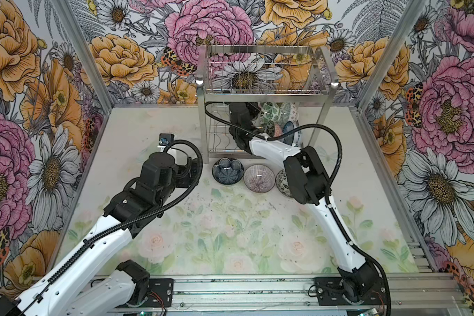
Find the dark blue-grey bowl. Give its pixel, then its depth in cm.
(226, 171), 99.4 cm
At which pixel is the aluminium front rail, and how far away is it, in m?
(246, 292), 0.767 m
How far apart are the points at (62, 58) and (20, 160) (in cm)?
37.6
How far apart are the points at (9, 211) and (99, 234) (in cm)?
40.4
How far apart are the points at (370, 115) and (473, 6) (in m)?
0.572
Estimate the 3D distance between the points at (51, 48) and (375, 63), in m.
1.222
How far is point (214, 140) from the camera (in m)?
1.077
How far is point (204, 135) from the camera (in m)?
0.909
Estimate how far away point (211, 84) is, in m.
1.148
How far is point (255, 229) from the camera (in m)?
0.875
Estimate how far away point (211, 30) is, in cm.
98.7
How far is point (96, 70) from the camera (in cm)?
109.3
